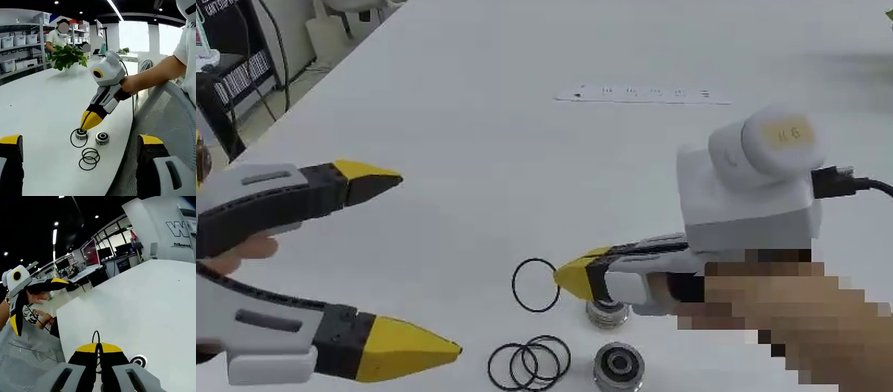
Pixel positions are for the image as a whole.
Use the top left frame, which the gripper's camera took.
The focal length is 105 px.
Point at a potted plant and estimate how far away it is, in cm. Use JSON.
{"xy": [69, 57], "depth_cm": 90.4}
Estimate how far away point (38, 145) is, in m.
0.269
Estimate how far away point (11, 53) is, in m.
2.231
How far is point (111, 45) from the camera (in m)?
5.487
